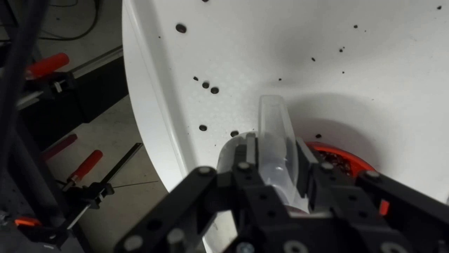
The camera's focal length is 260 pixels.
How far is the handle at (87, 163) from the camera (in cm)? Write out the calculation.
Real size: about 8.2 cm
Edge pixels: (72, 180), (100, 151)
Size in pixels = sqrt((100 - 72)^2 + (180 - 151)^2) = 40 px
Distance from the camera = focal length * real size / size in pixels = 260 * 8.2 / 40 = 53.3 cm
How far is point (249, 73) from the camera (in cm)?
31.1
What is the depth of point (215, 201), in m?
0.117
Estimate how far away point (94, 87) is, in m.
0.529
